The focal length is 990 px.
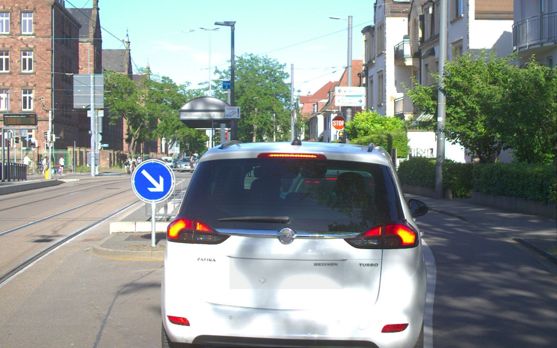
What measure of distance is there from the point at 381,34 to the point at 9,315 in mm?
66235

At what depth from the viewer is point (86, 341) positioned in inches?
324

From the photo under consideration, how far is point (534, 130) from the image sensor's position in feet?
101

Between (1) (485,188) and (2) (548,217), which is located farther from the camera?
(1) (485,188)

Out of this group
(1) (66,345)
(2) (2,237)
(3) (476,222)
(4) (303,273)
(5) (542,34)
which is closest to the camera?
(4) (303,273)

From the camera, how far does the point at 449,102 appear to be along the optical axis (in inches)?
1362

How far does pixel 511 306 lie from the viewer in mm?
10684

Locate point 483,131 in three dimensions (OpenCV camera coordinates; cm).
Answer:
(715, -133, 3432)

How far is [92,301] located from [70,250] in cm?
536

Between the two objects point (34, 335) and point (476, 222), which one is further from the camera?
point (476, 222)

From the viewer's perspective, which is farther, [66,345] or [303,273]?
[66,345]

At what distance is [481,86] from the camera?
34.5 meters

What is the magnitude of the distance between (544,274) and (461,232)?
290 inches

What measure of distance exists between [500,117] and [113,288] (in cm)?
2125

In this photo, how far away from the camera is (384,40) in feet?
233

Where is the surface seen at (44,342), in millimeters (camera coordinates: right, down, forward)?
(-1884, 1385, 8059)

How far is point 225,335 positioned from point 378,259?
3.49 feet

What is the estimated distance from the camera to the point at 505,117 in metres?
29.7

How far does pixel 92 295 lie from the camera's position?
1084 cm

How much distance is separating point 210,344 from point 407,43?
62.0 metres

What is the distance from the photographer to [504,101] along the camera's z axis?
3025cm

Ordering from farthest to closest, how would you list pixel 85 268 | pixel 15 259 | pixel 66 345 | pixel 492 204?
pixel 492 204 > pixel 15 259 > pixel 85 268 > pixel 66 345

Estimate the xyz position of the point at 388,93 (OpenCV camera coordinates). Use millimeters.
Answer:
(7877, -5380, 70183)
